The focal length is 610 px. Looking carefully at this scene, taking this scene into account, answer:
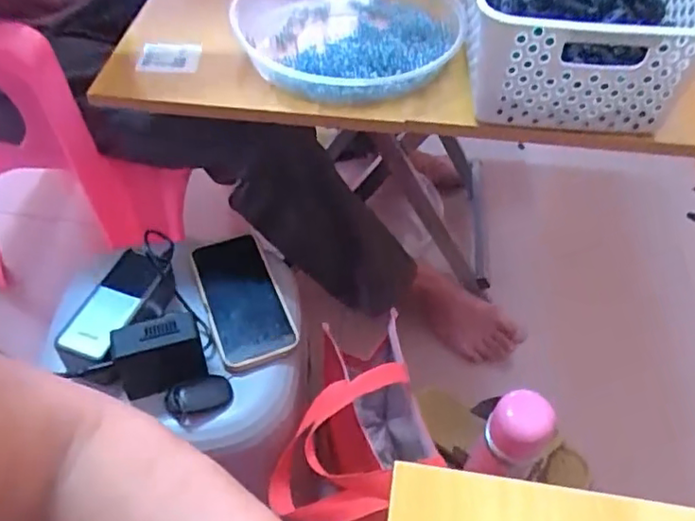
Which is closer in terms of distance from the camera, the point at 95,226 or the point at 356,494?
the point at 356,494

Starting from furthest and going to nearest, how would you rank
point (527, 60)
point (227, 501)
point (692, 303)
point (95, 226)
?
1. point (692, 303)
2. point (95, 226)
3. point (527, 60)
4. point (227, 501)

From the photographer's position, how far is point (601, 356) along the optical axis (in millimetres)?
1308

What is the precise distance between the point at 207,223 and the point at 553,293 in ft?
2.624

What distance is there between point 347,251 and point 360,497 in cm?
39.7

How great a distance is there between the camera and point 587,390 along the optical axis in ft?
4.300

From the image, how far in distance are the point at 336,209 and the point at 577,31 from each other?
417mm

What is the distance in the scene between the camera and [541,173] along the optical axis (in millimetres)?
1212

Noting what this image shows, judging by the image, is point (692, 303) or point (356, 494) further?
point (692, 303)

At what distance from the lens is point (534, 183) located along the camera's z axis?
122.9cm

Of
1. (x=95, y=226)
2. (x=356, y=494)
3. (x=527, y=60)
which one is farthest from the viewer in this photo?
(x=95, y=226)

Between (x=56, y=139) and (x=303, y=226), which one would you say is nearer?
(x=56, y=139)

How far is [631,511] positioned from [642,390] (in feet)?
3.525

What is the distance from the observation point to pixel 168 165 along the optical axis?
748mm

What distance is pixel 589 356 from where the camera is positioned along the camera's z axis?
51.77 inches

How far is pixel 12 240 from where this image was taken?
1.181 m

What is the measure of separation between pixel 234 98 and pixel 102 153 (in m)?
0.260

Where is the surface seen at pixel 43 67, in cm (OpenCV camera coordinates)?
(-32.2, -20.5, 65.2)

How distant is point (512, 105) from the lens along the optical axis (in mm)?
521

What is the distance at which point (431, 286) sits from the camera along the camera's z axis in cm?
92.7

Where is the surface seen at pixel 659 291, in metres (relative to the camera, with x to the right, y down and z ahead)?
(0.641, 0.064, 1.245)

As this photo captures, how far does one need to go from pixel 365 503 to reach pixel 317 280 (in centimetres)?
41.0

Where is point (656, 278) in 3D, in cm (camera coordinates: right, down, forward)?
(63.2, 3.6, 123.8)
